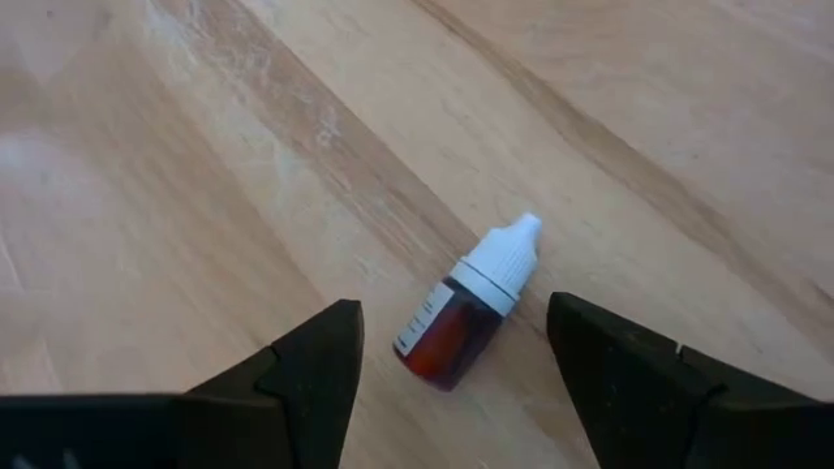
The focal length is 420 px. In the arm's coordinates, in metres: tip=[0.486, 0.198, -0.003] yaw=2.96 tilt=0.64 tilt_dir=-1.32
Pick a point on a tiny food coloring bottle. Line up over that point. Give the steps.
Tiny food coloring bottle: at (464, 313)
Where the gripper would land: (459, 307)
Gap right in the picture ≈ 0.003 m
Gap up in the picture ≈ -0.002 m
Picture right, in the arm's axes = (cos(yaw), sin(yaw)) = (cos(2.96), sin(2.96)) = (-0.984, 0.181)
Picture up, in the arm's axes = (-sin(yaw), cos(yaw)) = (-0.181, -0.984)
Move = gap right × picture right + gap up × picture up = 0.003 × (-0.984, 0.181) + (-0.002) × (-0.181, -0.984) = (-0.003, 0.003) m
New position = tip + move = (0.486, 0.198) + (-0.003, 0.003) = (0.483, 0.201) m
Length of the move = √((-0.003)² + 0.003²) = 0.004 m
Lined up to begin with (within 0.02 m)? 0.004 < 0.02, so yes
